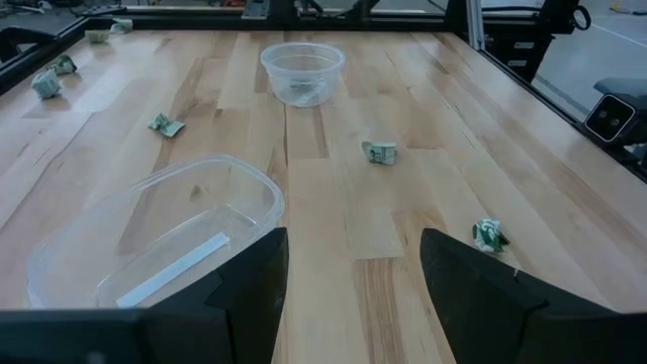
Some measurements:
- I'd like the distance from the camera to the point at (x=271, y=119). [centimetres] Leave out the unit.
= 39.1
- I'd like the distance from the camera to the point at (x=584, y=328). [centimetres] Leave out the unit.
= 4.7
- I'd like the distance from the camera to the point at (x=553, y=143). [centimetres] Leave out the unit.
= 38.0
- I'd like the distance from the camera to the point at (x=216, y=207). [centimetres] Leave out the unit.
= 27.8
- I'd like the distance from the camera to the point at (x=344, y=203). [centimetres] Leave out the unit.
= 28.9
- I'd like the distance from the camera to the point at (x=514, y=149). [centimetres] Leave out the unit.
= 36.7
